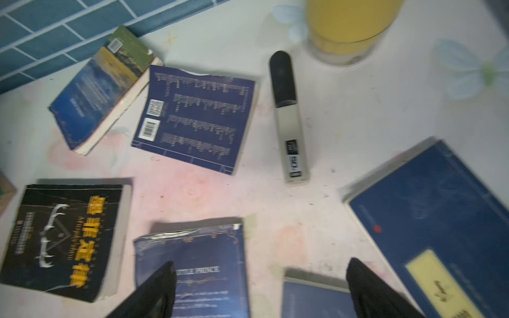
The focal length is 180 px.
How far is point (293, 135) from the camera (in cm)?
20.8
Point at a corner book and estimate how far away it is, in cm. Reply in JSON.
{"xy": [108, 83], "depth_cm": 32.5}
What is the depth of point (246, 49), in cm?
30.0
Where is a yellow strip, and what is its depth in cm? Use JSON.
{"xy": [437, 283], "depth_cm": 17.8}
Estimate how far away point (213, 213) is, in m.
0.248
